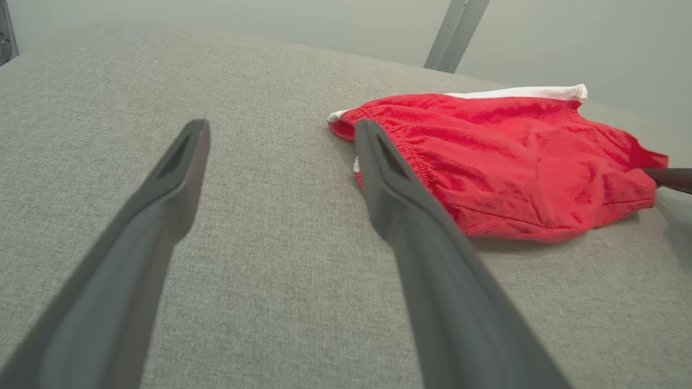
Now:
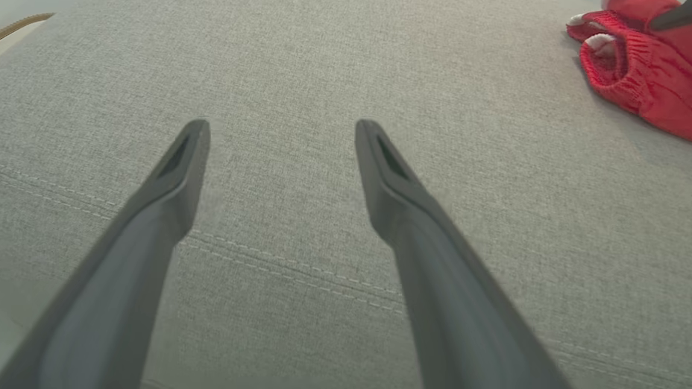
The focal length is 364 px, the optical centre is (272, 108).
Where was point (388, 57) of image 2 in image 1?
[257, 211]
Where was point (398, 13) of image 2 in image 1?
[276, 138]
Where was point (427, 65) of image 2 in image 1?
[303, 216]
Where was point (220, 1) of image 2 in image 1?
[57, 146]
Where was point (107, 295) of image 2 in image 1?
on the gripper
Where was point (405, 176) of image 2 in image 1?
on the gripper
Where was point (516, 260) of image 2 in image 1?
out of view
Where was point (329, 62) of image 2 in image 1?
hidden
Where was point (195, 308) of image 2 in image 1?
out of view
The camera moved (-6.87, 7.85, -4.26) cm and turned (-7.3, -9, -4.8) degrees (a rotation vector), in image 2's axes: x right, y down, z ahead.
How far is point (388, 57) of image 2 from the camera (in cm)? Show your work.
Same point in image 1: (257, 211)
Lens distortion: small
Corrected for the turn = (257, 211) rotated by (7.3, 9, 4.8) degrees = (308, 163)
Parallax in y = 163 - 57 = 106 px
Pixels from centre = 163 - 108 = 55 px
Depth = (focal length × move down - pixels from centre × move ahead) / parallax = (364 × 7.85 - 55 × (-4.26)) / 106 = (2857.4 - (-234.3)) / 106 = 3091.7 / 106 = 29.2 cm
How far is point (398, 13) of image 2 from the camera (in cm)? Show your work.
Same point in image 1: (276, 138)
Lens distortion: small
Corrected for the turn = (276, 138) rotated by (7.3, 9, 4.8) degrees = (333, 94)
Parallax in y = 94 - 13 = 81 px
Pixels from centre = 94 - 108 = -14 px
Depth = (focal length × move down - pixels from centre × move ahead) / parallax = (364 × 7.85 - (-14) × (-4.26)) / 81 = (2857.4 - 59.64) / 81 = 2797.76 / 81 = 34.5 cm
